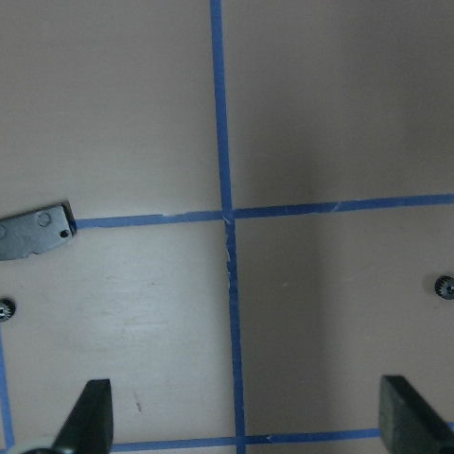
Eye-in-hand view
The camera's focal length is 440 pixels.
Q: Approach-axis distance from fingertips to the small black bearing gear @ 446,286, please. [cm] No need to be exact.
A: About 22 centimetres, forward only.
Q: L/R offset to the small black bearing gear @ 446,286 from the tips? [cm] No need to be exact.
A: Roughly 19 centimetres to the right for the small black bearing gear @ 446,286.
